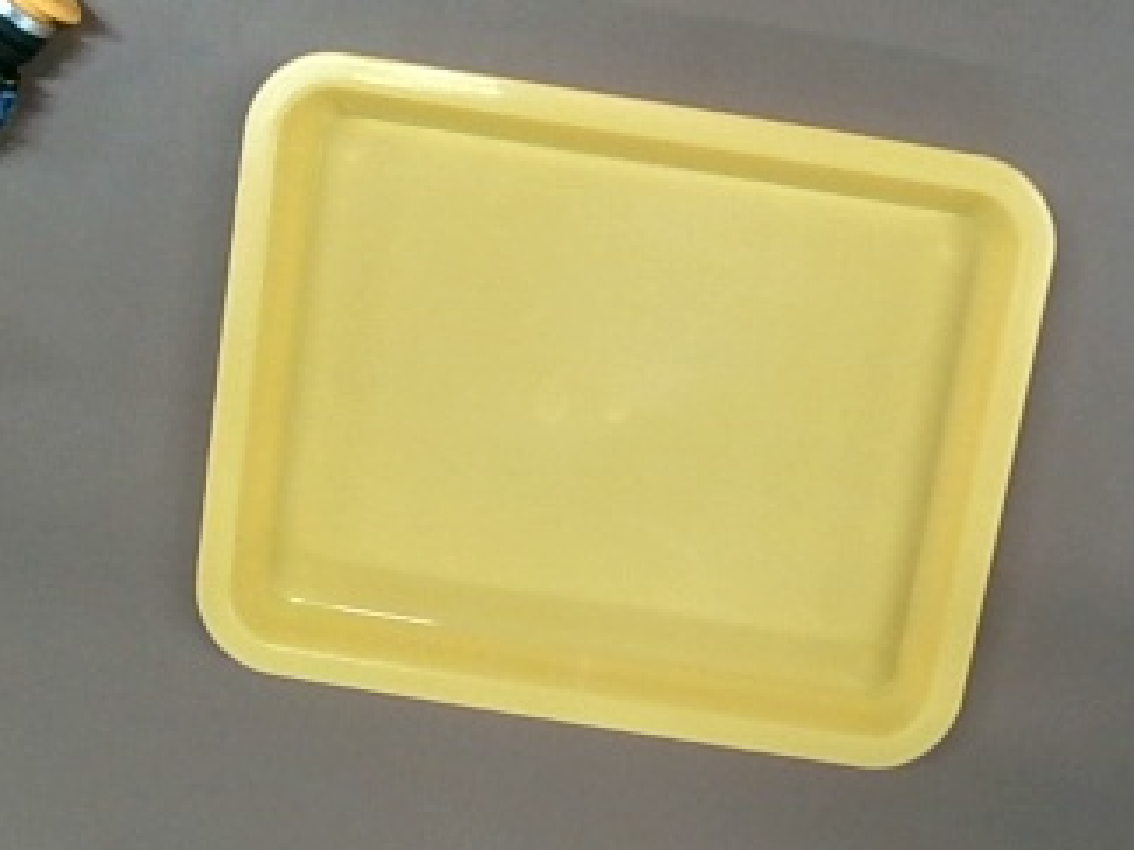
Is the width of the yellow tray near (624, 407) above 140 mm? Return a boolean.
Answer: true
